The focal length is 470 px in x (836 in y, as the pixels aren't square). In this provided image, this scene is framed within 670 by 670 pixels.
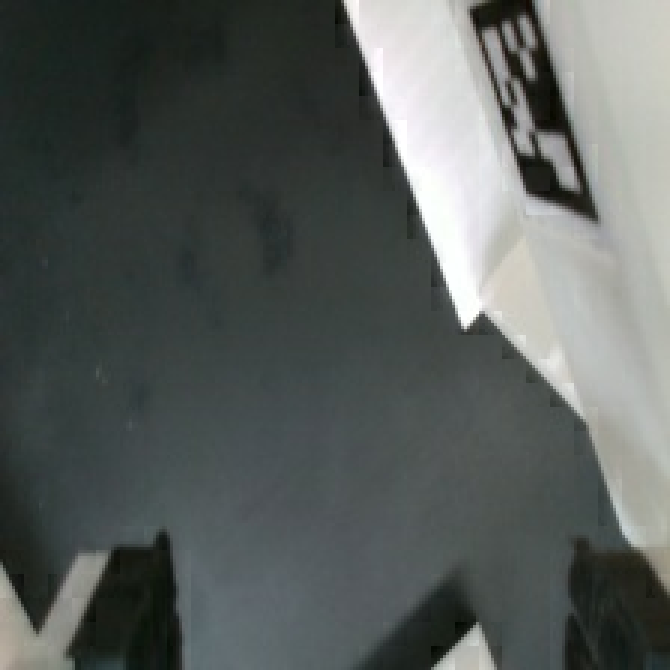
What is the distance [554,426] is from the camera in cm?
19.6

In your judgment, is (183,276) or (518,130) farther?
(183,276)

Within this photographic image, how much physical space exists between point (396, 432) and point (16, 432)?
0.469 feet

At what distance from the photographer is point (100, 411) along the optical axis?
0.581 ft

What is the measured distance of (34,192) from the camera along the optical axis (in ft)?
0.539

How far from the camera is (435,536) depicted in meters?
0.198

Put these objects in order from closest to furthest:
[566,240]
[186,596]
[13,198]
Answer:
[566,240] → [13,198] → [186,596]

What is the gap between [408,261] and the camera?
0.181 metres

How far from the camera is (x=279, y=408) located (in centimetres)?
18.4

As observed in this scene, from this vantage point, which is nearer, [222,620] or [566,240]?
[566,240]

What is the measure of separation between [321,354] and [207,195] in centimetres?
5.3

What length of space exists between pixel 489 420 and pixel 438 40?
0.283 feet

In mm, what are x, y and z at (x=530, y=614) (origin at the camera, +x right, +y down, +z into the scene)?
(83, 70, 207)

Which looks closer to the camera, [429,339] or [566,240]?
[566,240]

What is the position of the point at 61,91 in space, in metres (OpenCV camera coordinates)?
(-0.095, -0.046, 0.161)

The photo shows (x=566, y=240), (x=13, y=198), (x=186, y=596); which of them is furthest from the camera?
(x=186, y=596)

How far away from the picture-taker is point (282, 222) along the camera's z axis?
0.571 ft

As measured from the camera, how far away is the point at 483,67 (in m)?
0.074

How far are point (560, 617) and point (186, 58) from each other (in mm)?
199

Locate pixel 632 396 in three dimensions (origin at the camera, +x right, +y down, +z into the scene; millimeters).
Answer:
(41, 5, 66)

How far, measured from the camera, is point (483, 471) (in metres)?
0.196

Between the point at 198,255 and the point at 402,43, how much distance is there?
8.5 cm
